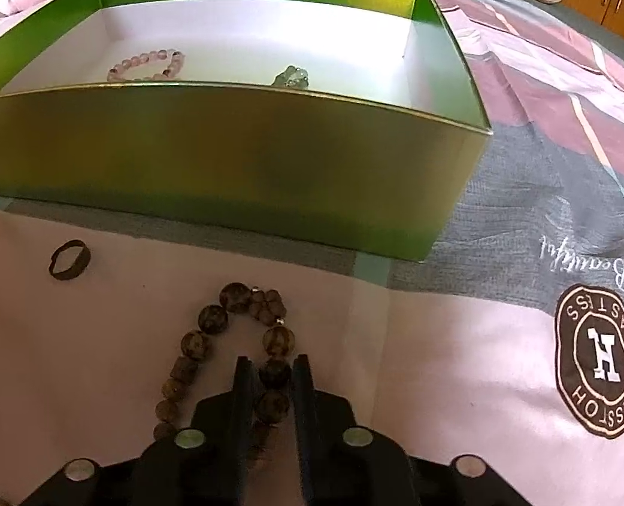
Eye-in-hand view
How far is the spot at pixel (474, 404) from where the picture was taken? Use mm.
125
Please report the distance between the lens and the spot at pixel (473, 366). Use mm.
133
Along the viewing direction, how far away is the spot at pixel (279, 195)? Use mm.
136
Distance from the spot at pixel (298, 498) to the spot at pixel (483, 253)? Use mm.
131
